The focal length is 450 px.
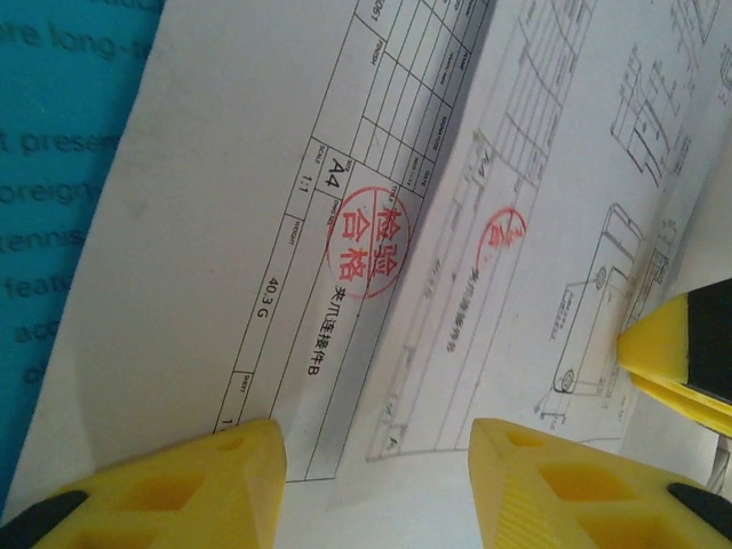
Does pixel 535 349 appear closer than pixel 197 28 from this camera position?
No

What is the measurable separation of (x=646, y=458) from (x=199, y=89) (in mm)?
312

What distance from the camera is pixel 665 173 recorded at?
190 millimetres

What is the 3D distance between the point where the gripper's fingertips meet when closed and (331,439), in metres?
0.011

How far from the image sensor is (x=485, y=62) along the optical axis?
10.5 centimetres

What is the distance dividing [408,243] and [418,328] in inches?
0.87

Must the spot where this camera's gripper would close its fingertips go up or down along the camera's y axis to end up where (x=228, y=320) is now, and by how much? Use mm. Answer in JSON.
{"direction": "up", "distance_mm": 27}

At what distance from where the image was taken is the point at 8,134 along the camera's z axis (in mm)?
55

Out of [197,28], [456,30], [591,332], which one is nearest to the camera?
[197,28]

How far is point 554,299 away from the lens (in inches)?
5.95

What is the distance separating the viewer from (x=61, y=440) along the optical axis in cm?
6.5

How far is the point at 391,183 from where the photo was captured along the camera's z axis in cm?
9.5

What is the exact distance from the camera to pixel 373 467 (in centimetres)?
11.1

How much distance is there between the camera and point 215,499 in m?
0.062

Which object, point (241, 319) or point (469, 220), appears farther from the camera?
point (469, 220)

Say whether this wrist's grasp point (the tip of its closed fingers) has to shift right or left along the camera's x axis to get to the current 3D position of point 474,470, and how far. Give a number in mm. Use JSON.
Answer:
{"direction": "right", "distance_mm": 20}

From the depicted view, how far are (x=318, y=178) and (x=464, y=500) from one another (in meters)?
0.115

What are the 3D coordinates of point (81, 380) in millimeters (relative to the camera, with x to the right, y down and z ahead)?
(-42, 16, 65)

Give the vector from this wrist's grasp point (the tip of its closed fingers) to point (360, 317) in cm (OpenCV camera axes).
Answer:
(-0.3, -2.5, 0.4)

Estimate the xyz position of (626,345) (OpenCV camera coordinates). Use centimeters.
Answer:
(11.1, 3.1, 19.1)

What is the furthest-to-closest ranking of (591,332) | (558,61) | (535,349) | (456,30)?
(591,332) → (535,349) → (558,61) → (456,30)

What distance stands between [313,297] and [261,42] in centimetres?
4.5

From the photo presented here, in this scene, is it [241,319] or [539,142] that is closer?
[241,319]

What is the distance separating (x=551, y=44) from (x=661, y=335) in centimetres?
12.2

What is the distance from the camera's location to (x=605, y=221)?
0.537 ft

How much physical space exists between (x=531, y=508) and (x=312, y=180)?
0.063 metres

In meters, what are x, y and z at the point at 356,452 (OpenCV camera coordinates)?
(-0.002, 0.042, 0.106)
